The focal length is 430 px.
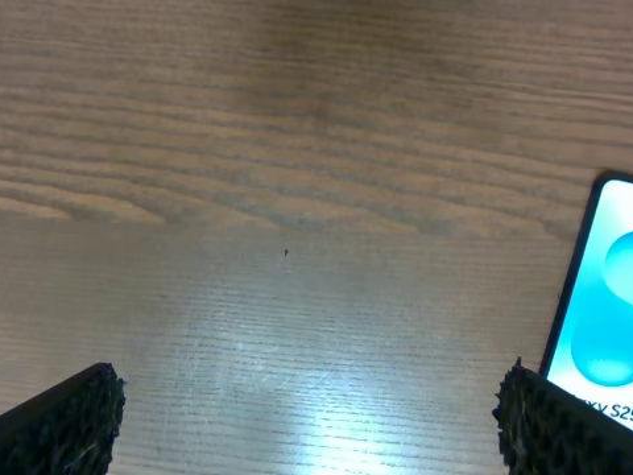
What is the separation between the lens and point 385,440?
0.286 m

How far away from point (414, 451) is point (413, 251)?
0.446ft

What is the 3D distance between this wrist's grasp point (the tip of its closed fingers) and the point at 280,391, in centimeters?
19.9

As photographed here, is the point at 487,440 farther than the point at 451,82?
Yes

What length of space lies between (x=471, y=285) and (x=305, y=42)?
184 mm

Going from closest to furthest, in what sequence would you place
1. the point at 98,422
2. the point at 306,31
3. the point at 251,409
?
1. the point at 98,422
2. the point at 306,31
3. the point at 251,409

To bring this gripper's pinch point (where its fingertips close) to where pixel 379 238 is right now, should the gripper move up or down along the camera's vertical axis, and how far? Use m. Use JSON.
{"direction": "up", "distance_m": 0.033}

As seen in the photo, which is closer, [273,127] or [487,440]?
[273,127]

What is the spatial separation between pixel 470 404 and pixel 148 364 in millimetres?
214

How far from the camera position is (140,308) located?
27.6cm

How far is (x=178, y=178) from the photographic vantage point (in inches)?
10.53

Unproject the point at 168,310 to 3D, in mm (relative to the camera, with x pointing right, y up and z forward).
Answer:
(-96, -47, 276)

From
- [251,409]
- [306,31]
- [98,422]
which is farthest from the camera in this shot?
[251,409]

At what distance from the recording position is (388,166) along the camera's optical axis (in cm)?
26.8

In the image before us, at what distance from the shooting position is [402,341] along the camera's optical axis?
0.279 meters

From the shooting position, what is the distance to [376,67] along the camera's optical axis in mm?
262

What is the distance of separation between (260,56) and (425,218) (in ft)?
0.468

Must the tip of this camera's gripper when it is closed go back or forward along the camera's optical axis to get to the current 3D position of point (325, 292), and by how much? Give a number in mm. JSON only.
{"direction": "forward", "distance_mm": 180}

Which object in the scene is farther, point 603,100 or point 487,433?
point 487,433

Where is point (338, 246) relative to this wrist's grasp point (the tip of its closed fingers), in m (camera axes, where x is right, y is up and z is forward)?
(0.015, 0.028, 0.177)

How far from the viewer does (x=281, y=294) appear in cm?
27.5

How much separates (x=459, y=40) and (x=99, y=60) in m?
0.220

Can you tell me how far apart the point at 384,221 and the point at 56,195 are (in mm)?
208

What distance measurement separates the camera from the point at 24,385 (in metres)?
0.280

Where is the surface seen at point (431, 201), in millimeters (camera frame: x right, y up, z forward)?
(73, 23, 270)

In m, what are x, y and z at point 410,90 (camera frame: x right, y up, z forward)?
(0.058, 0.090, 0.264)

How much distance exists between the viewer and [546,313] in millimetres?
278
